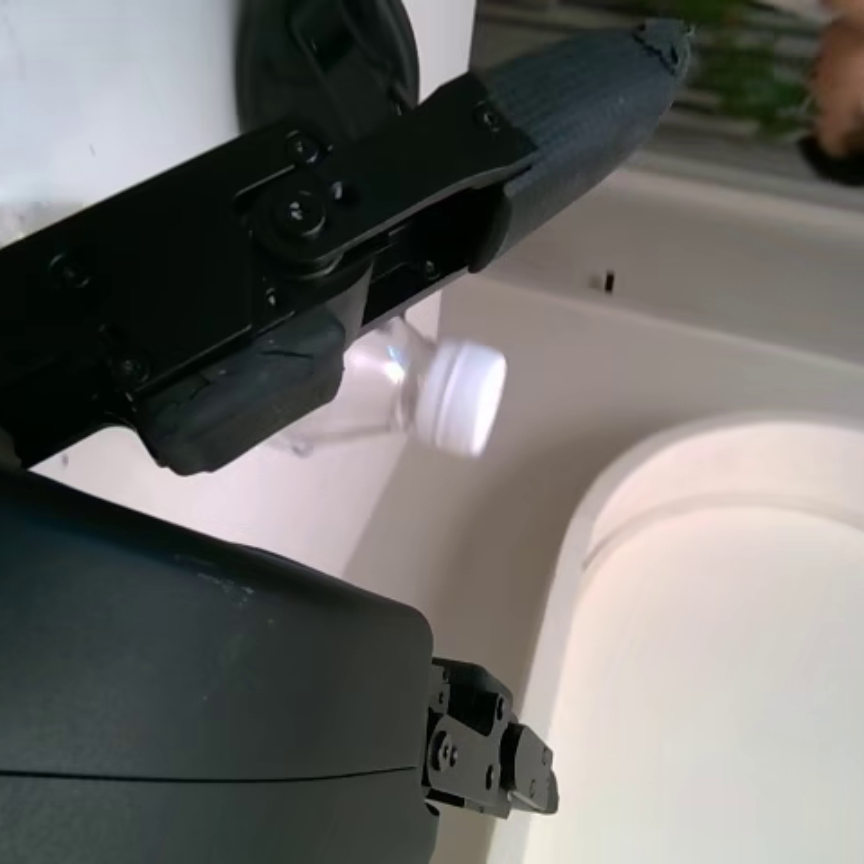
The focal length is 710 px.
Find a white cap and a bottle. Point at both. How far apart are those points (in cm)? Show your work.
White cap: pixel (461, 395), depth ~ 19.0 cm
Bottle: pixel (413, 386), depth ~ 19.4 cm
Offset across the image ~ 1.3 cm
Depth offset = 19.4 - 19.0 = 0.4 cm
Total distance = sqrt(offset across the image**2 + depth offset**2) = sqrt(1.3**2 + 0.4**2) = 1.4 cm
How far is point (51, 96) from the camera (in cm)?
23.8
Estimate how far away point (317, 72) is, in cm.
30.6
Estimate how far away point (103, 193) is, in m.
0.273
